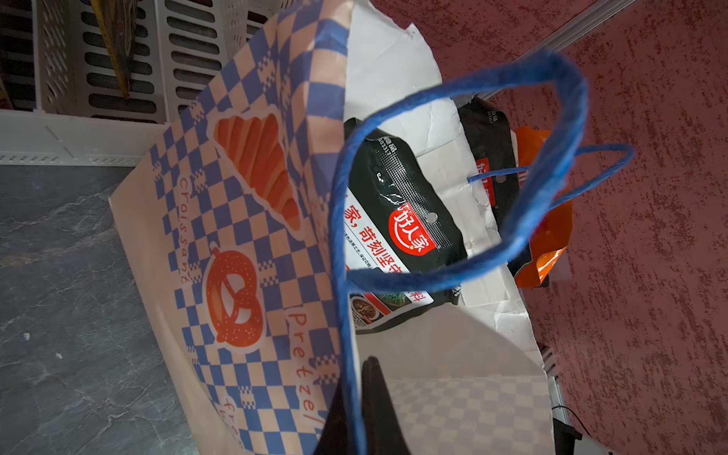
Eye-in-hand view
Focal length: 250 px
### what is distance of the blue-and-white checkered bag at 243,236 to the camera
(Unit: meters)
Roughly 0.129 meters.

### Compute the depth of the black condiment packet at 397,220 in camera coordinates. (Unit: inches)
Depth: 7.1 inches.

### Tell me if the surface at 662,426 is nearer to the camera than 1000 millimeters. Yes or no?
yes

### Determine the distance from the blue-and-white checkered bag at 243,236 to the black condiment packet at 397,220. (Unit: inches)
I get 3.9 inches.

